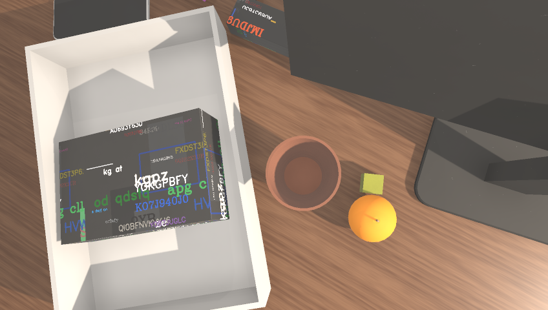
What's the 3D distance the block at pixel column 371, row 183 to the box at pixel column 142, row 178?
29.3 cm
At what distance from the camera does the spot at pixel column 510, row 168 appear?
41.2 cm
If you stretched a string from the spot at pixel column 61, row 232 straight to the cup at pixel column 303, row 173, how long would it be?
32.5 cm
Need depth of the block at pixel column 371, row 183 from the camera.
46.1 cm
Distance of the spot at pixel column 92, row 123 relative to the spot at pixel column 510, row 168?
56.8 cm
If I'm looking through this camera, how far away is the cup at pixel column 303, row 173?
49.1 cm
From this vantage point, how far off is the spot at pixel column 251, row 2?
48.8 cm
Depth estimate for the box at pixel column 142, row 178, please.
42.7 cm
